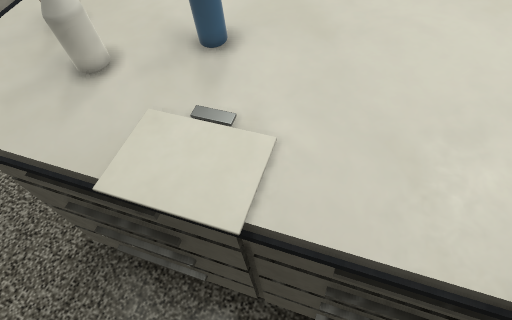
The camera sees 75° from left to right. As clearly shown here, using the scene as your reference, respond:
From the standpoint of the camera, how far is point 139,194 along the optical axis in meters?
0.570

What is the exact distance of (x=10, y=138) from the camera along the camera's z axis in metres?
0.679

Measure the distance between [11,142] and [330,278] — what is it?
2.381 feet

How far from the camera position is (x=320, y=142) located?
611 millimetres

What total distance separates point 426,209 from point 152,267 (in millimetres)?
1210

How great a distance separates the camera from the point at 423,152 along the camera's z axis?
581mm

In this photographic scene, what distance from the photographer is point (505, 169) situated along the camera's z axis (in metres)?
0.550

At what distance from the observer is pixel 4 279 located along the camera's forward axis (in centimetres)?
144.4

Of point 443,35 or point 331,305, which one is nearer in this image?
point 443,35

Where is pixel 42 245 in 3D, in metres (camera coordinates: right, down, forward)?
(-0.978, 0.392, 1.521)

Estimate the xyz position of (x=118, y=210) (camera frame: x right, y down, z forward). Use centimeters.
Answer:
(-36.1, 13.2, 87.1)

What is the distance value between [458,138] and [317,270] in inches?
14.61

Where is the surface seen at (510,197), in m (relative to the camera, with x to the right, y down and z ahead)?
(0.400, 0.059, 0.522)

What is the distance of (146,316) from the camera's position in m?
1.313

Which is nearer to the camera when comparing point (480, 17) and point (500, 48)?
point (500, 48)

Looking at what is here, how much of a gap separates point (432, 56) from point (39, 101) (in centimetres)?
86.5

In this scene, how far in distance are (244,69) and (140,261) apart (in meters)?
1.063

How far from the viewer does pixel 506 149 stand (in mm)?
571

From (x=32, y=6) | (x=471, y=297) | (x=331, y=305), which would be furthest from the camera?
(x=32, y=6)

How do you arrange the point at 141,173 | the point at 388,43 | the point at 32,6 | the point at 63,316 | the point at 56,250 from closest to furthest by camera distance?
the point at 141,173 < the point at 388,43 < the point at 32,6 < the point at 63,316 < the point at 56,250

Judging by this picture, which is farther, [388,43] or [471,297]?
[388,43]

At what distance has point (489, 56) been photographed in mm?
702

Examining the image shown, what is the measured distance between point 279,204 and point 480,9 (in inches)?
27.75
